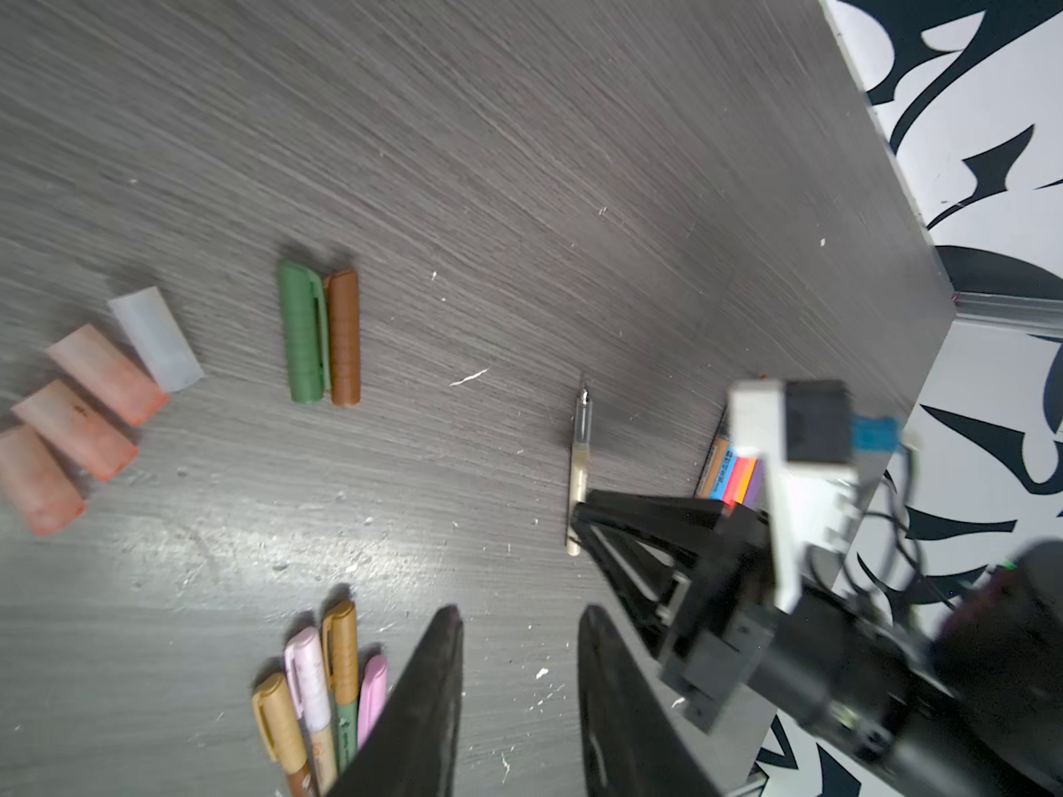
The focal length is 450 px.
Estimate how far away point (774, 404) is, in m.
0.189
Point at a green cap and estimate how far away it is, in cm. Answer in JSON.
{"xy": [303, 330], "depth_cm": 19.1}
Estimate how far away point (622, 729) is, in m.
0.063
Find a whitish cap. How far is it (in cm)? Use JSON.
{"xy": [157, 337], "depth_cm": 16.6}
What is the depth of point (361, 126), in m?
0.195
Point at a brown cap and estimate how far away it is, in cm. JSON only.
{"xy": [343, 337], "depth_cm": 20.0}
